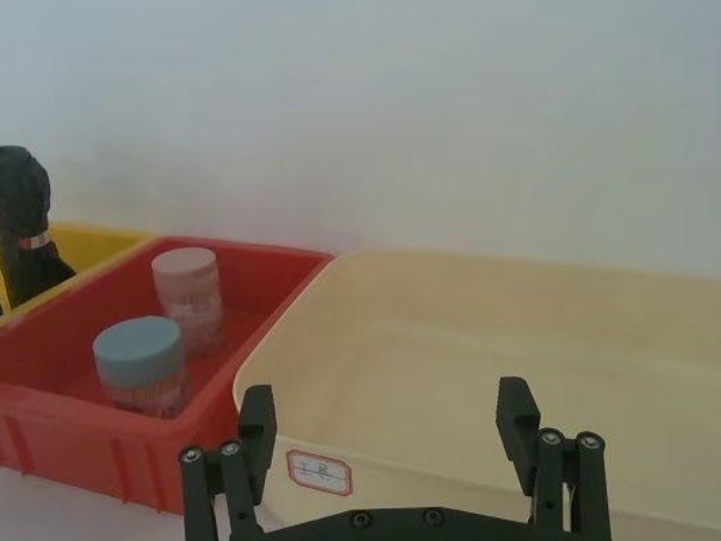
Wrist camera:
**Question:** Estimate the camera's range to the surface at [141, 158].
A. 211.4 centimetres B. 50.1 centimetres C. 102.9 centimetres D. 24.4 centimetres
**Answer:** B.

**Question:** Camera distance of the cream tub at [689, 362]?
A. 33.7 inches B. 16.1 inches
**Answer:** B.

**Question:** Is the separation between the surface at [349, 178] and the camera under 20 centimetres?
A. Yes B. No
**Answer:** B.

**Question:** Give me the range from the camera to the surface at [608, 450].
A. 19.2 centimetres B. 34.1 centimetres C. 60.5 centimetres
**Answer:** B.

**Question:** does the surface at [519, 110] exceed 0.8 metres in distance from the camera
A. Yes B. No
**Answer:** B.

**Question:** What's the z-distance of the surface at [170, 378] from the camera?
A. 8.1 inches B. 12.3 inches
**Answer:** B.

